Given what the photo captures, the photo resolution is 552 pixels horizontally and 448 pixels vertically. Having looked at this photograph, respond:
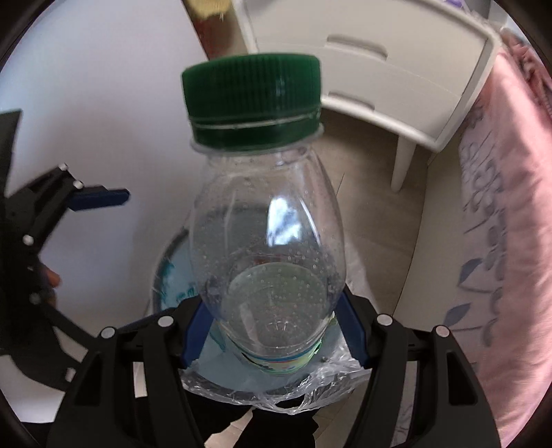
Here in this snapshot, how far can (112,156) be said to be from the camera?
0.252 meters

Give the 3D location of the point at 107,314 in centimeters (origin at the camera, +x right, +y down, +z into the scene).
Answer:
(-35.4, 18.6, 32.1)

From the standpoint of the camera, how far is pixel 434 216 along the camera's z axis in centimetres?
40.3

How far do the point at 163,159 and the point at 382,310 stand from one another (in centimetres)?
62.8

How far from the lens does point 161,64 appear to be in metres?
0.245

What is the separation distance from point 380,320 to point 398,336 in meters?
0.012

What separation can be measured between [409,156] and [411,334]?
482 mm

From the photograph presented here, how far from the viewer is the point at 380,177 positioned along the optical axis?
0.579 metres

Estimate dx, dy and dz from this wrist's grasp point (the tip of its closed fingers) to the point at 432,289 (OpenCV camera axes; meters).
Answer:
(0.285, 0.076, 0.163)

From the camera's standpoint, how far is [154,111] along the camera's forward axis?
29.0 cm

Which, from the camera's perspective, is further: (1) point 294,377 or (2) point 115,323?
(2) point 115,323

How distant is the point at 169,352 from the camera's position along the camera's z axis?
0.058 m

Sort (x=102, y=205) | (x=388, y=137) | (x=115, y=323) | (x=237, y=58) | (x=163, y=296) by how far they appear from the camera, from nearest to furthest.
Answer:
(x=237, y=58), (x=102, y=205), (x=163, y=296), (x=115, y=323), (x=388, y=137)

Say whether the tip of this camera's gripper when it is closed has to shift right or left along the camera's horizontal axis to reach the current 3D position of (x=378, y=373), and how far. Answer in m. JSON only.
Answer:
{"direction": "right", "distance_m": 0.030}

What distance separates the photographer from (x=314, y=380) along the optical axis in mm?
183

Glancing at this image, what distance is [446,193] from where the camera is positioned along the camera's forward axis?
348 millimetres

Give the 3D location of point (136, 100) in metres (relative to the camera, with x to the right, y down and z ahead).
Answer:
(-0.222, -0.206, 0.243)

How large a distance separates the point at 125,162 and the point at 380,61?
43.9cm

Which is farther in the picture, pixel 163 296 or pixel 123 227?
pixel 123 227

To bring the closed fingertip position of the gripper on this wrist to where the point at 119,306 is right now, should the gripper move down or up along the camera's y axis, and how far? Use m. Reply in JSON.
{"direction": "down", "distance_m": 0.137}

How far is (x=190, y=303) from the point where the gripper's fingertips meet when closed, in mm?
56

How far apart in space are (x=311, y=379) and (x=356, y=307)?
0.539 feet

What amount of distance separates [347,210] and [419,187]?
0.873 ft

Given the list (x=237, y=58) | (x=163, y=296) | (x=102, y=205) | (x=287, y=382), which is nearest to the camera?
(x=237, y=58)

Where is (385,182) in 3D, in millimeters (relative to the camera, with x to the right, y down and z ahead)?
(338, -136, 572)

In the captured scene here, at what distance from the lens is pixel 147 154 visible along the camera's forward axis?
32.0 centimetres

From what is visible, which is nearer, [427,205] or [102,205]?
[102,205]
